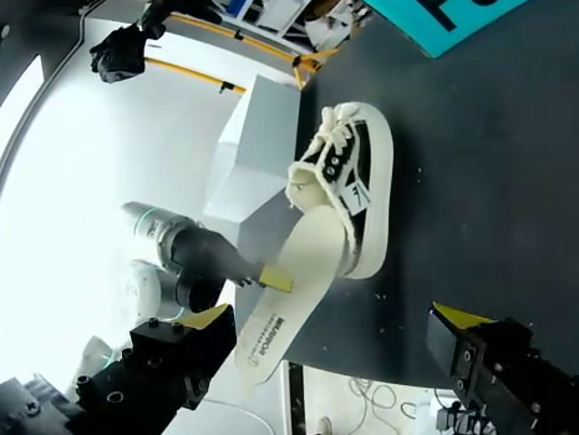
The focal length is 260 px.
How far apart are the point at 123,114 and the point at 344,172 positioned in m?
1.979

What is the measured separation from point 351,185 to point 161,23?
2.178 m

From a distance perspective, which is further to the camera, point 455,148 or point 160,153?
point 160,153

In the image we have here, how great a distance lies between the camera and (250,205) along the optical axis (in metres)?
0.745

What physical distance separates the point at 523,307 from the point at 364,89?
1.381 ft

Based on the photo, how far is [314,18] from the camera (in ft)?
6.599

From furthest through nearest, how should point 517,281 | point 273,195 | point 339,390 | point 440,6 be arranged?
point 339,390 → point 273,195 → point 440,6 → point 517,281

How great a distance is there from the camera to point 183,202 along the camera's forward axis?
168.0cm

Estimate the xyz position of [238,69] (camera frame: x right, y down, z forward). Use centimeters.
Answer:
(-49.0, -127.6, 201.1)

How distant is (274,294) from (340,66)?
50.3cm

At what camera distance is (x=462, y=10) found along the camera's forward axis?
192 millimetres

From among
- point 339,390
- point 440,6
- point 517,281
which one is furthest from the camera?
point 339,390

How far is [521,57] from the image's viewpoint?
160 millimetres

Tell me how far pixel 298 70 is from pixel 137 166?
1.529 meters

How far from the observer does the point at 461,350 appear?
0.064 meters

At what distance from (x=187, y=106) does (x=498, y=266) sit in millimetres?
2112

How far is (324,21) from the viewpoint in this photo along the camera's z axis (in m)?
1.968

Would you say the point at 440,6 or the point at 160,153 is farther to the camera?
the point at 160,153

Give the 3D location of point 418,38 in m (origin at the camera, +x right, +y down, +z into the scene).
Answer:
(0.158, -0.239, 0.255)

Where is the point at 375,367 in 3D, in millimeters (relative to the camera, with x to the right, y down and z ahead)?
(100, 188, 277)

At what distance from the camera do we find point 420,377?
0.715 ft

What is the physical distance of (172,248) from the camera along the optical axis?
1.200 feet
